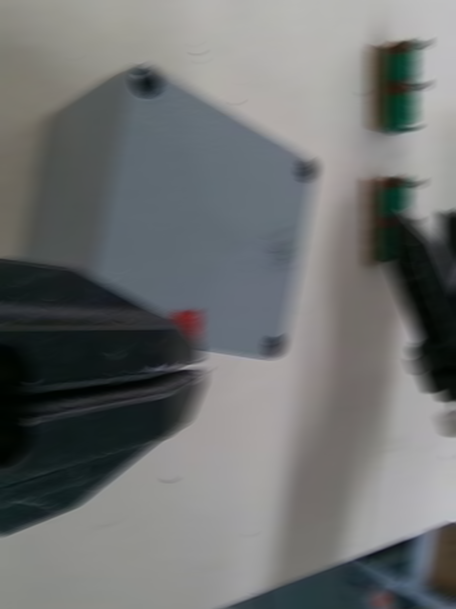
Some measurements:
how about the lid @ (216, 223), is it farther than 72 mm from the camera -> yes
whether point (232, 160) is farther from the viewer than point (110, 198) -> yes
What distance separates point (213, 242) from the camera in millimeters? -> It's about 148 mm away.
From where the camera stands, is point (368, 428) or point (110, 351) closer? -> Point (110, 351) is closer.
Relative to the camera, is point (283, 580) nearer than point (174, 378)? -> no
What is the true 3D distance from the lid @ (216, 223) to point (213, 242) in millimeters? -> Looks like 6 mm.
